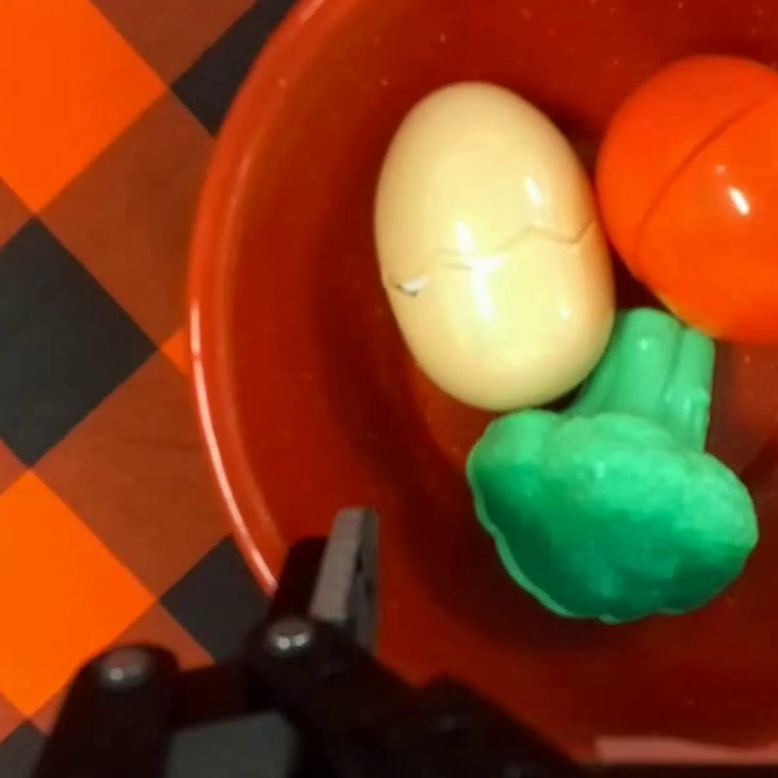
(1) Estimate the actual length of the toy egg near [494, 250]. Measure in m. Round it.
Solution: 0.06 m.
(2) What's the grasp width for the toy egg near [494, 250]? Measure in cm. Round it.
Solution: 4 cm.
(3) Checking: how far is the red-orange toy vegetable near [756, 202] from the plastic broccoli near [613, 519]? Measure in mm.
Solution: 60 mm.
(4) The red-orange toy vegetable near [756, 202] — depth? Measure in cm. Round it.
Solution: 16 cm.
